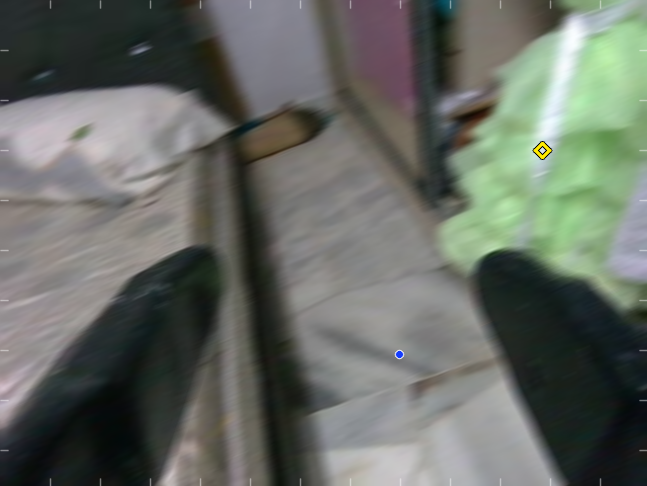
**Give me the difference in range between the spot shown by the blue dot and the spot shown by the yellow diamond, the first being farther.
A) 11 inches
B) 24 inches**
A

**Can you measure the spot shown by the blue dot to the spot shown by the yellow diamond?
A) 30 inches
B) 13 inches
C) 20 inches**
C

